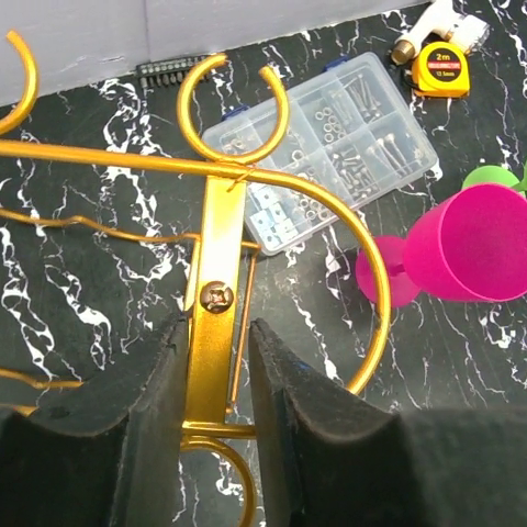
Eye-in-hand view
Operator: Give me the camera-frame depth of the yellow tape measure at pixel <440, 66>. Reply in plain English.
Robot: The estimated depth of the yellow tape measure at pixel <440, 66> from the camera is 509 mm.
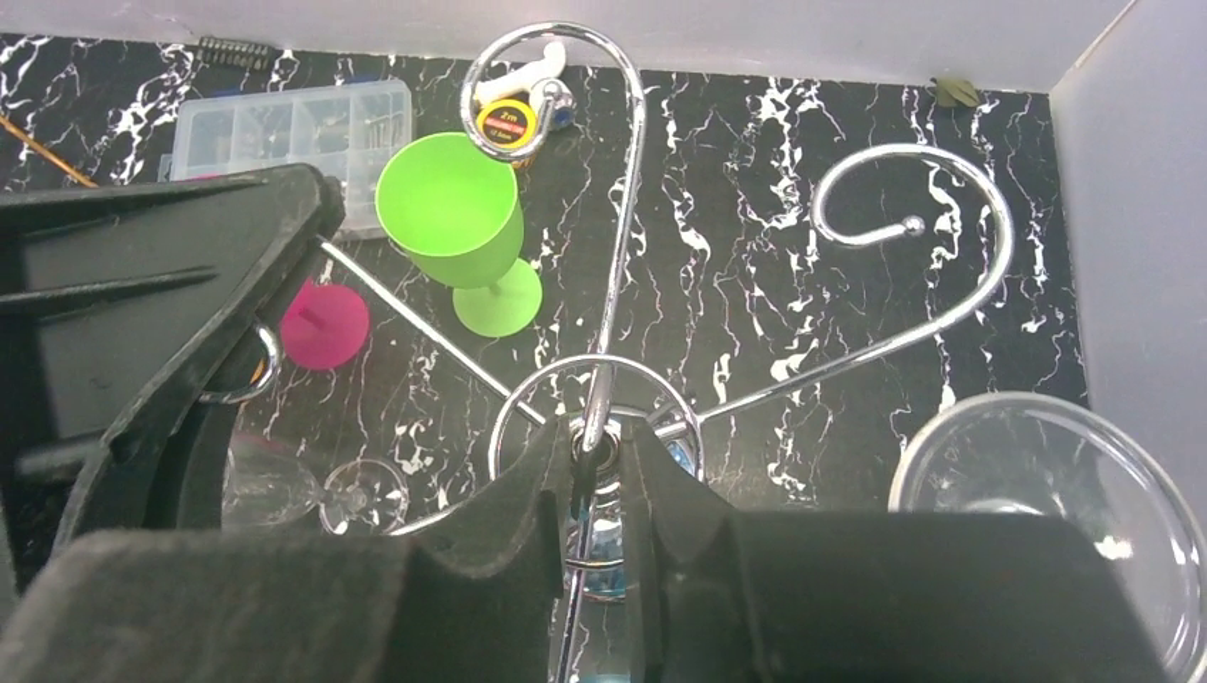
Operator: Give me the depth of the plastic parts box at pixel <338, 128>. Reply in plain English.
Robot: The estimated depth of the plastic parts box at pixel <338, 128> from the camera is 528 mm.
